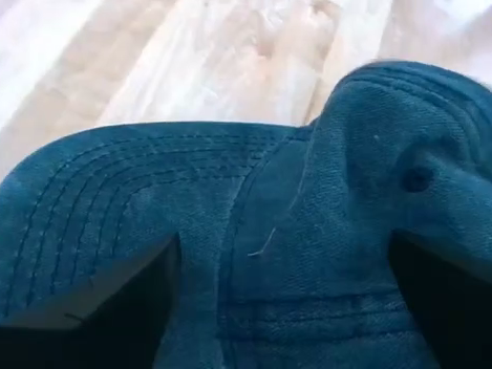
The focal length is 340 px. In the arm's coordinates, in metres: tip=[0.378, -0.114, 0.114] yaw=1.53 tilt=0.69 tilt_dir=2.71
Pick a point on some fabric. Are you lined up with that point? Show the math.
Fabric: pixel (420, 158)
Spot straight below the gripper: (211, 262)
Gap right in the picture ≈ 0.044 m
Gap up in the picture ≈ 0.028 m
Picture right, in the arm's axes = (cos(yaw), sin(yaw)) = (cos(1.53), sin(1.53)) = (0.041, 0.999)
Picture up, in the arm's axes = (-sin(yaw), cos(yaw)) = (-0.999, 0.041)
Move = gap right × picture right + gap up × picture up = 0.044 × (0.041, 0.999) + 0.028 × (-0.999, 0.041) = (-0.026, 0.045) m
Goal = tip + move = (0.378, -0.114) + (-0.026, 0.045) = (0.352, -0.069) m
Distance to move = √((-0.026)² + 0.045²) = 0.052 m
Lined up (within 0.02 m)? 0.052 ≥ 0.02, so no
